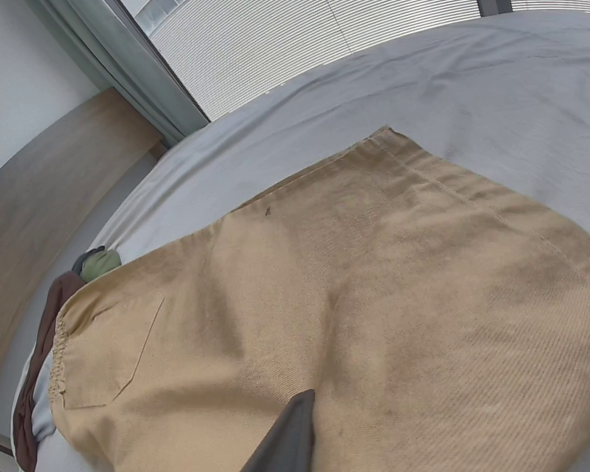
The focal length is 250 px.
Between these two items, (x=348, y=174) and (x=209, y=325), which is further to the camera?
(x=348, y=174)

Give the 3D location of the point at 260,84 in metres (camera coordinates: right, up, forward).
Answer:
(-0.168, 0.690, 1.051)

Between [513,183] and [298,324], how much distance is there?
16.0 centimetres

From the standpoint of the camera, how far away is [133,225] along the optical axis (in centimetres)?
55.0

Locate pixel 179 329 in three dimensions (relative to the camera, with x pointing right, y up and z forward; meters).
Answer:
(-0.101, -0.077, 0.195)

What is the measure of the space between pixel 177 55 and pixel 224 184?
1101 mm

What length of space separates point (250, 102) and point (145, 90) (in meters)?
0.544

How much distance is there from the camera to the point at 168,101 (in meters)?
1.061

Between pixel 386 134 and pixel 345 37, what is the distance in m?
0.956

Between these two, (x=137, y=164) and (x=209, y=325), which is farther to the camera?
(x=137, y=164)

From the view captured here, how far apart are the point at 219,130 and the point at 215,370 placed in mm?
815

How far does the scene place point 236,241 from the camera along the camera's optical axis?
228 millimetres

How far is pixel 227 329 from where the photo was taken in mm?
160

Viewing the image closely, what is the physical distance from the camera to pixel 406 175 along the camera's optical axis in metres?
0.175

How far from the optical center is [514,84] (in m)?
0.192

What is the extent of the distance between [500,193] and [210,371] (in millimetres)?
213

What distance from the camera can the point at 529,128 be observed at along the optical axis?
5.57 inches

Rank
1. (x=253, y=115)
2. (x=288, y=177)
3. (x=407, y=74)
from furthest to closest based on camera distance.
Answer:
(x=253, y=115)
(x=407, y=74)
(x=288, y=177)

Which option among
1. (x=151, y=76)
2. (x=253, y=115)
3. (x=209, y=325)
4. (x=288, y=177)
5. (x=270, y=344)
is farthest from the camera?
(x=151, y=76)

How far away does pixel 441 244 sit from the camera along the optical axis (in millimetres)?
120

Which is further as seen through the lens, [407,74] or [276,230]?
[407,74]

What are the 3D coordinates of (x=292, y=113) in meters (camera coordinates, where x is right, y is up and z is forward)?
(-0.008, 0.235, 0.459)

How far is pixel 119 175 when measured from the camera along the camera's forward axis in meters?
0.988
